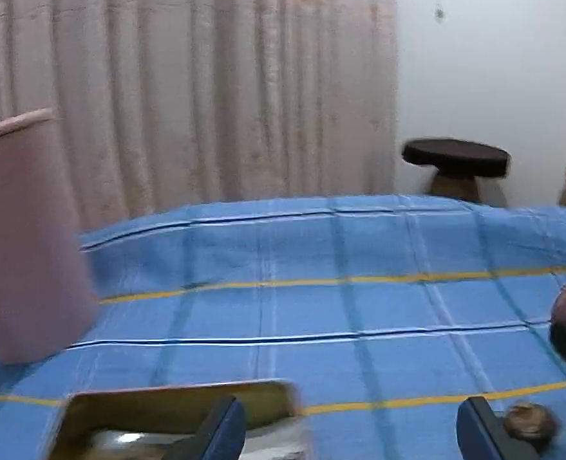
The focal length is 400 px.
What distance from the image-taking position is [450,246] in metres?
0.387

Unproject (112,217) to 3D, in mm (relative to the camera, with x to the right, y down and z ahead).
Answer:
(-476, -49, 1036)

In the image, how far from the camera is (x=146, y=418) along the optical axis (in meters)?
0.218

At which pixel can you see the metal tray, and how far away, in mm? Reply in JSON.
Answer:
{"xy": [178, 404], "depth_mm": 213}

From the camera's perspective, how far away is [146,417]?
0.217 m

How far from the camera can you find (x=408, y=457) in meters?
0.194

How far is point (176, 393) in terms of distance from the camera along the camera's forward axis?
0.210 m

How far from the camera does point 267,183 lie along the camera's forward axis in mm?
1548

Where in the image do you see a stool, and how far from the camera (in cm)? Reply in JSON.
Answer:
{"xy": [458, 166], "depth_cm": 195.9}

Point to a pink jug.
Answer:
(4, 249)

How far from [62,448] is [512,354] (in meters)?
0.330

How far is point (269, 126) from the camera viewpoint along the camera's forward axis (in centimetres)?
152.9

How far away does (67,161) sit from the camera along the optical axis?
92.8 cm

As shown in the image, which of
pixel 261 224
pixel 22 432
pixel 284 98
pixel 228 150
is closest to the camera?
pixel 22 432

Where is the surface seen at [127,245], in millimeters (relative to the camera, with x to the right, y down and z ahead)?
(-180, 12, 436)

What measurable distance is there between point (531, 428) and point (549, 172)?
8.436 feet

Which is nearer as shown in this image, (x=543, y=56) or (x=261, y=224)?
(x=261, y=224)

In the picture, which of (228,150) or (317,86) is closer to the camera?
(228,150)

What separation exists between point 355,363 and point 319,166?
1728 mm

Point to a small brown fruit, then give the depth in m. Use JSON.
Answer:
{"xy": [530, 423], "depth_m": 0.180}

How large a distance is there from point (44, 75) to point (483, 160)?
1.962 meters
